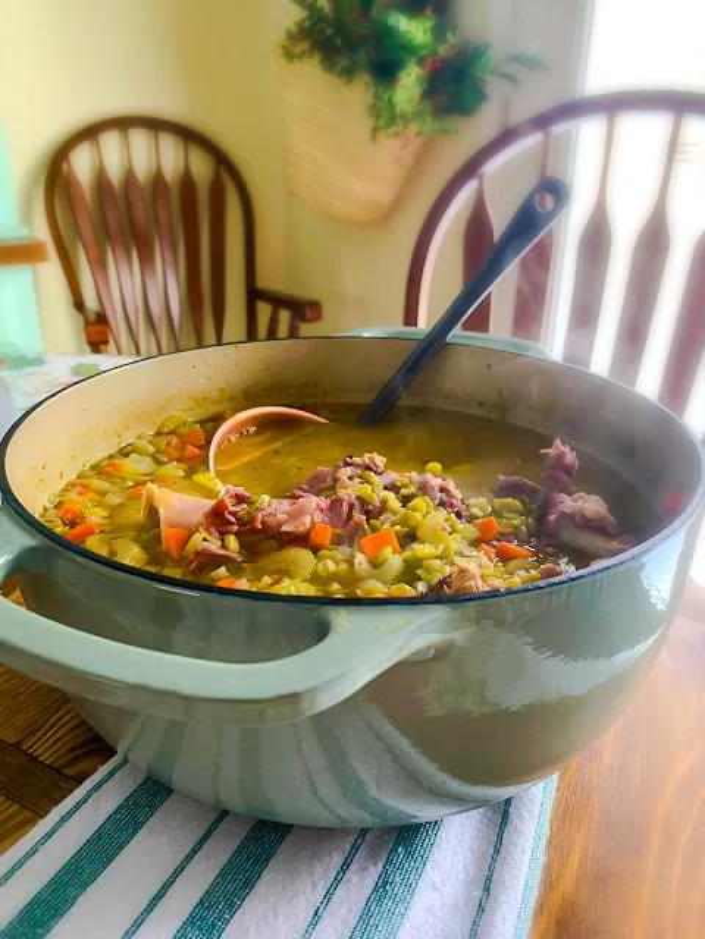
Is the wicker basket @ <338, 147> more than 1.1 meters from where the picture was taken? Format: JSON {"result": true}
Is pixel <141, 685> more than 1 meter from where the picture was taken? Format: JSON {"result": false}
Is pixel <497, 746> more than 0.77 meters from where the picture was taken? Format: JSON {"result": false}
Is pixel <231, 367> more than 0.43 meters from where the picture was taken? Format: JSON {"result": true}
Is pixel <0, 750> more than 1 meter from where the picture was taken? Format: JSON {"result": false}
